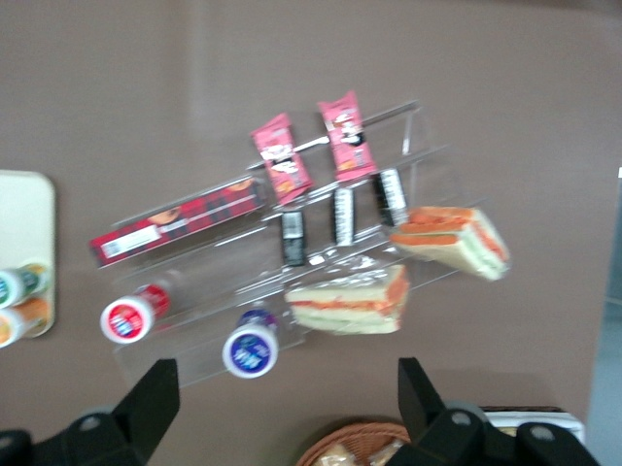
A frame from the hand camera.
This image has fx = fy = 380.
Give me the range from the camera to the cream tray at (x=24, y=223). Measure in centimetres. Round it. 59 centimetres.
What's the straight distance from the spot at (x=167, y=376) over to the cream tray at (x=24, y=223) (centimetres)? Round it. ~63 centimetres
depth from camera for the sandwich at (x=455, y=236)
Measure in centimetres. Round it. Its depth is about 38 centimetres.
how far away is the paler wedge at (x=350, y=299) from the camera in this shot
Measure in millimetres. I'd say 403 millimetres.
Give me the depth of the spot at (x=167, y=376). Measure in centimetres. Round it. It's about 13 centimetres away.
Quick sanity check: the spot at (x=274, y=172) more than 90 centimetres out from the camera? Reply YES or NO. NO
